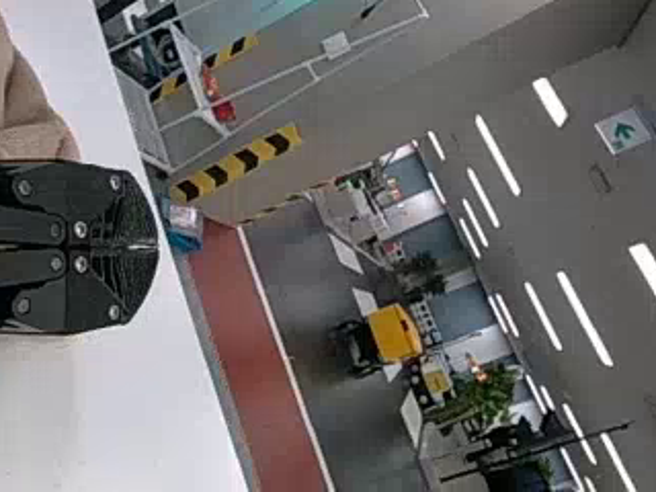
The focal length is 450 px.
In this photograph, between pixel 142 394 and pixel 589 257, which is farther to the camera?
pixel 589 257

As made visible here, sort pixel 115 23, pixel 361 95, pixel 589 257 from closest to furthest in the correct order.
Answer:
pixel 361 95
pixel 115 23
pixel 589 257

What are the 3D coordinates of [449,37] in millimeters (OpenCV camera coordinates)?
(578, -993, 2135)

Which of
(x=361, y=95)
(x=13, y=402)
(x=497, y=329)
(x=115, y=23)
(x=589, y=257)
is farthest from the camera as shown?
(x=497, y=329)

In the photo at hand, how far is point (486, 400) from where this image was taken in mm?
8106

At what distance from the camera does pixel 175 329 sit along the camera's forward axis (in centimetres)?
53.2

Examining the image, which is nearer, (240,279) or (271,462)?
(271,462)

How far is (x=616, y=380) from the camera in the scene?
5.705 metres

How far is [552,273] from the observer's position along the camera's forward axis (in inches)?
249.22

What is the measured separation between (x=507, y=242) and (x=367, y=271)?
2.729 meters

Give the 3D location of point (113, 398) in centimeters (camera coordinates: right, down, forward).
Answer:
(-19.7, 14.0, 39.8)

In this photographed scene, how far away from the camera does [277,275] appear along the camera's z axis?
3.761 m

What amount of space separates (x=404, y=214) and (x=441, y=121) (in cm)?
1024.7

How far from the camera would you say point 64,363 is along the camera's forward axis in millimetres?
363

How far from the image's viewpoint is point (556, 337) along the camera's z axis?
772.8 cm

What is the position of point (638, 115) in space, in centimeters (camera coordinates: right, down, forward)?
(186.5, -78.4, 273.9)

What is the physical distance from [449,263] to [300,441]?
10.779 metres

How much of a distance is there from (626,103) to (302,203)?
12.762 ft

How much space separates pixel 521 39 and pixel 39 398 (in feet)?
8.289

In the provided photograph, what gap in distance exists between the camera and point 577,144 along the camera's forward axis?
3859 millimetres

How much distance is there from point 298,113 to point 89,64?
175.9 cm

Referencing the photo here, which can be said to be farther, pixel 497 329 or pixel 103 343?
pixel 497 329

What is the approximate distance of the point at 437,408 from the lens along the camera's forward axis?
320.57 inches
